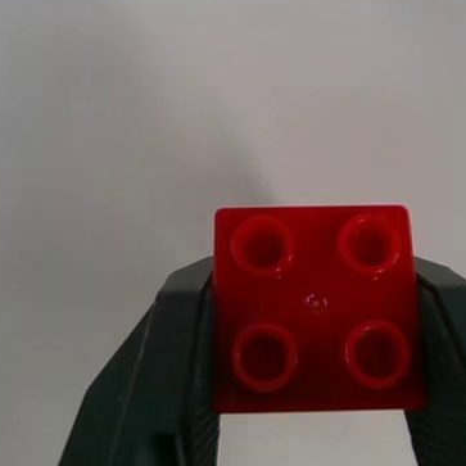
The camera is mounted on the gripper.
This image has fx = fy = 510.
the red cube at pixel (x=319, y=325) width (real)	3.1cm
